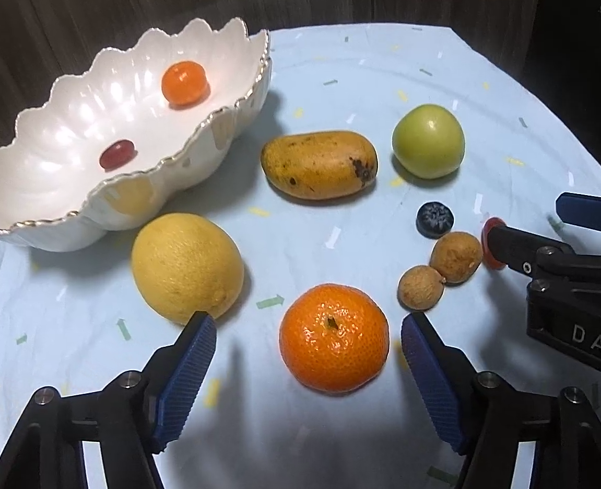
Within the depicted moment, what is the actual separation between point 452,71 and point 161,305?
0.332 m

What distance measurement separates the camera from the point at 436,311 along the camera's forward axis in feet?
0.489

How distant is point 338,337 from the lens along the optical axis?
0.384 feet

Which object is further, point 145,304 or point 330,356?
point 145,304

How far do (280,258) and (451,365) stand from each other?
117mm

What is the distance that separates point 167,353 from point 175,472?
0.084m

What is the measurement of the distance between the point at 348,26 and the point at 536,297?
0.416 m

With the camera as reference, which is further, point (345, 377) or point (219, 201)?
point (219, 201)

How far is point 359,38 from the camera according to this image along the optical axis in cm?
32.9

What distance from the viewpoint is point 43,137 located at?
242mm

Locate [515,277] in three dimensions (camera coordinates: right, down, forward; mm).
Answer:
(120, 20, 151)

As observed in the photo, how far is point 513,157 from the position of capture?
196mm

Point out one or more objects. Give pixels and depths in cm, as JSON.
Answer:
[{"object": "lemon", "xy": [186, 267], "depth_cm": 13.0}, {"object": "green apple", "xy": [426, 141], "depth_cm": 17.1}, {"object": "mango", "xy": [319, 165], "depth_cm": 17.5}, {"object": "red grape", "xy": [117, 154], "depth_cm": 22.7}, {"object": "white scalloped bowl", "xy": [49, 222], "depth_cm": 13.0}, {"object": "blueberry", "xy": [435, 219], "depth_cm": 16.8}]

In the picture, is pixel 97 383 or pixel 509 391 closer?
pixel 509 391

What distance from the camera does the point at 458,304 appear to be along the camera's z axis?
14.9cm

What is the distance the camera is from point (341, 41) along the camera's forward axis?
329mm

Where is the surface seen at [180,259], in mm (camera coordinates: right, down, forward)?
(-51, 7, 131)

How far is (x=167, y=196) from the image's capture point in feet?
0.577
